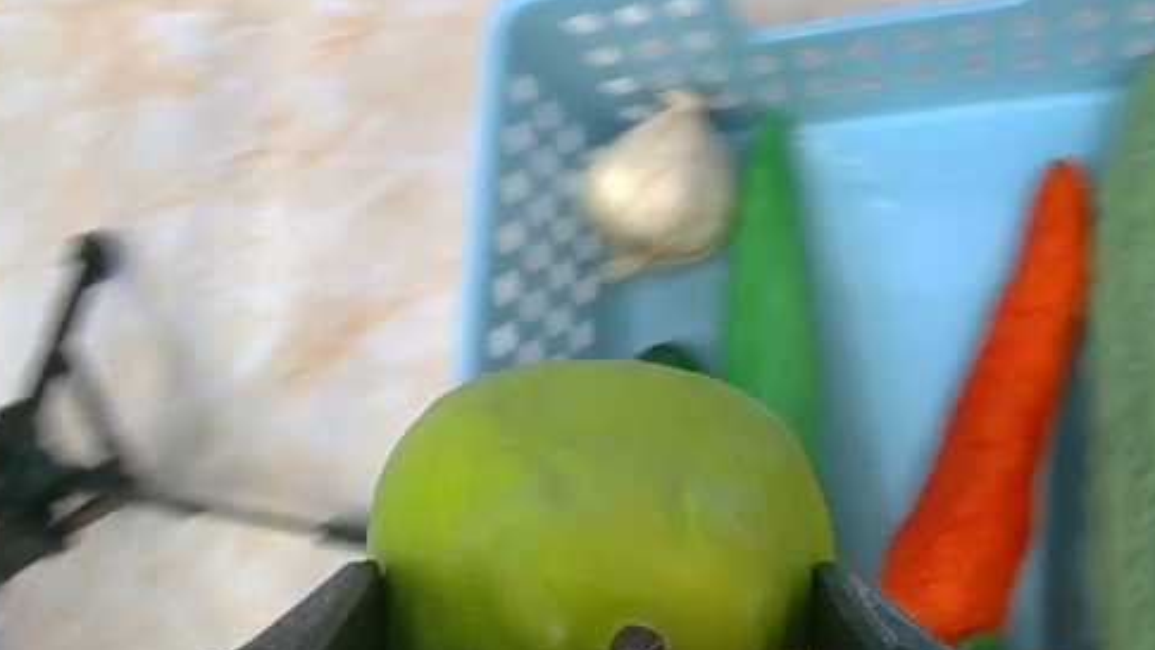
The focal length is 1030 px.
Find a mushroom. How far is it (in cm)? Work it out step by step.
Location: (660, 186)
Edges: (583, 212), (731, 159)
Apparent span = √((731 - 583)² + (212 - 159)²) = 157 px
Actual span ≈ 4.8 cm
Distance from the camera = focal length × actual span / apparent span = 1030 × 4.8 / 157 = 31.5 cm
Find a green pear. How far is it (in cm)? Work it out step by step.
Location: (603, 541)
Edges: (386, 584), (810, 584)
Apparent span = 810 - 386 = 424 px
Actual span ≈ 5.6 cm
Distance from the camera = focal length × actual span / apparent span = 1030 × 5.6 / 424 = 13.6 cm
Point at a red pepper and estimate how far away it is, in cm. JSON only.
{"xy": [1003, 413], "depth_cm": 27.1}
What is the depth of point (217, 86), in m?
0.432
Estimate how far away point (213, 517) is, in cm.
39.1
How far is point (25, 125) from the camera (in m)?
0.469
